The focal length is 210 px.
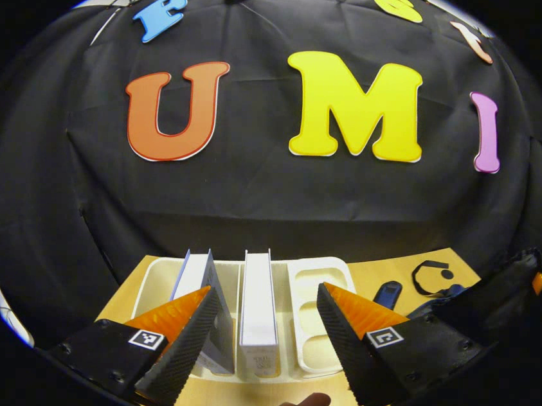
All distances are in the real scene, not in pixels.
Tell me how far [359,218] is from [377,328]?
1.450 feet

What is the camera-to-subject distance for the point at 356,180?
17.81 inches

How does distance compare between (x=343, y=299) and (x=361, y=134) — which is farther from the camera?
(x=361, y=134)

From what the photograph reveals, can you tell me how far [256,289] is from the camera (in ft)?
0.650

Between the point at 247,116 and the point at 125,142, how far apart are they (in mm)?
343

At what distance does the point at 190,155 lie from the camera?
449mm

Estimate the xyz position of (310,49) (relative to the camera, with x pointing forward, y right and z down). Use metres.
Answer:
(0.338, 0.092, -0.410)

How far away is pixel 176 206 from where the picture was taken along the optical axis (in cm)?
49.0

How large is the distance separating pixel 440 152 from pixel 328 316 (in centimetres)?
56.5

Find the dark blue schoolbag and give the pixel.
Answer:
(494, 292)

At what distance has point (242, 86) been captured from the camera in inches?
15.47

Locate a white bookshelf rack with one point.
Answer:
(314,346)

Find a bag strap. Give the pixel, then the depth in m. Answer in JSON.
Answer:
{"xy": [418, 280], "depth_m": 0.444}

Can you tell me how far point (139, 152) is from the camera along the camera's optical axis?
439 mm

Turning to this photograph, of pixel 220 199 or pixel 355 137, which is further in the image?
pixel 220 199

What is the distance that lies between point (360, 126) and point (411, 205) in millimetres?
281

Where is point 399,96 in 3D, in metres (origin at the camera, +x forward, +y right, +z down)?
(0.359, 0.317, -0.299)

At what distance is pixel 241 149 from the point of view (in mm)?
445

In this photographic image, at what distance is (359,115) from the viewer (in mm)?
394

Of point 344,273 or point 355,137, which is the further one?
point 355,137
